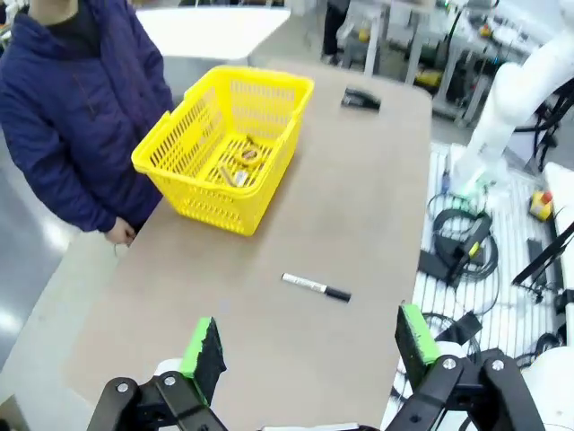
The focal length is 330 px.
<question>The basket at (210, 202) is less than 20 cm from camera, true? Answer in JSON.</question>
<answer>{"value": false}</answer>
<question>i need the depth for the point at (303, 323)
I need it in centimeters. Answer in JSON.</question>
<answer>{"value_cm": 57.2}</answer>
<question>Depth comparison between the point at (63, 129) and the point at (186, 27): which is farther? Answer in JSON.</question>
<answer>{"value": "point at (186, 27)"}</answer>
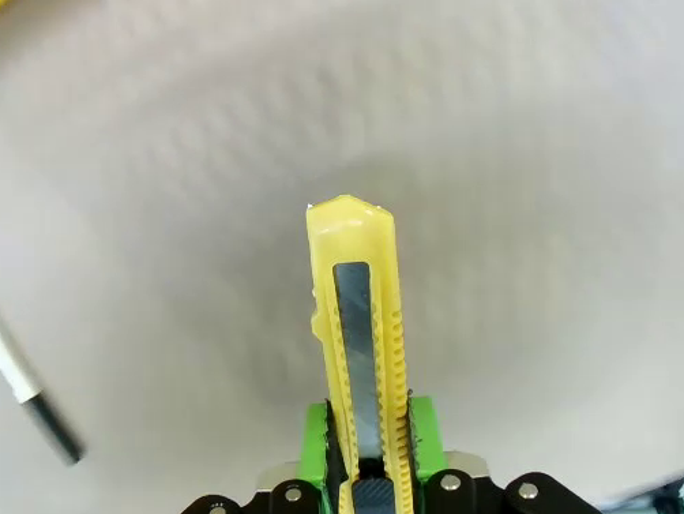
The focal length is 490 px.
<question>The point at (463, 513) is less than 4 cm from camera, true? Answer in JSON.</question>
<answer>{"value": false}</answer>
<question>i need the depth for the yellow utility knife at (360, 361)
I need it in centimeters. Answer in JSON.</question>
<answer>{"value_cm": 12.6}</answer>
<question>Depth comparison between the point at (205, 293) and the point at (296, 77): which is farther? Answer in JSON.</question>
<answer>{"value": "point at (205, 293)"}</answer>
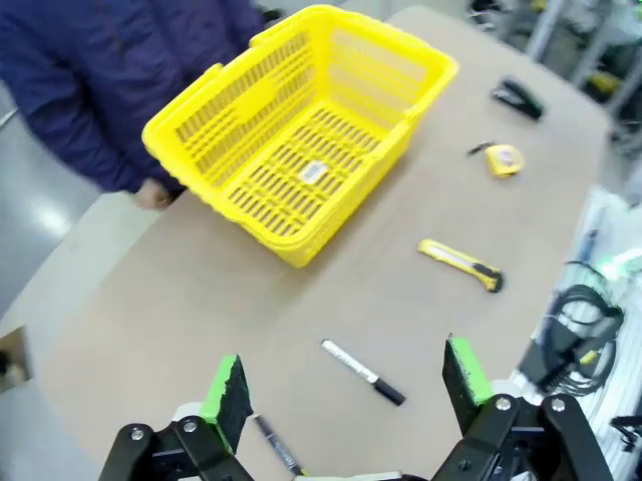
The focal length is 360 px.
<question>The basket at (236, 124) is less than 40 cm from camera, true? Answer in JSON.</question>
<answer>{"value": false}</answer>
<question>i need the depth for the point at (43, 248)
I need it in centimeters. Answer in JSON.</question>
<answer>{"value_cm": 156.6}</answer>
<question>Depth comparison between the point at (495, 223) and the point at (409, 367): which is farther? Answer in JSON.</question>
<answer>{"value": "point at (495, 223)"}</answer>
